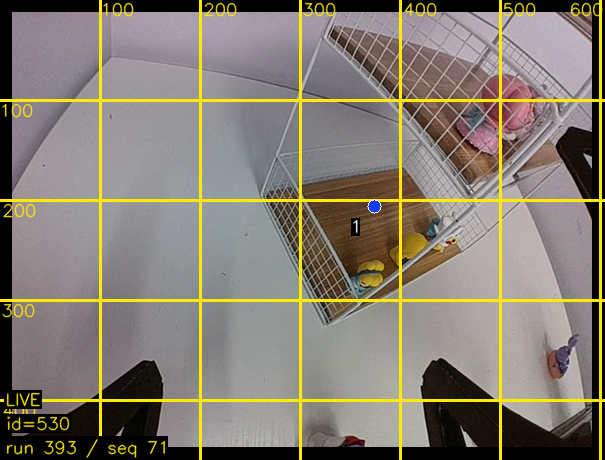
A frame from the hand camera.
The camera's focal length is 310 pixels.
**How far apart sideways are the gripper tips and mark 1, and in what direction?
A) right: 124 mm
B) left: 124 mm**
A

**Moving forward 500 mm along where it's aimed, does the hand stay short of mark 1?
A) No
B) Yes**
A

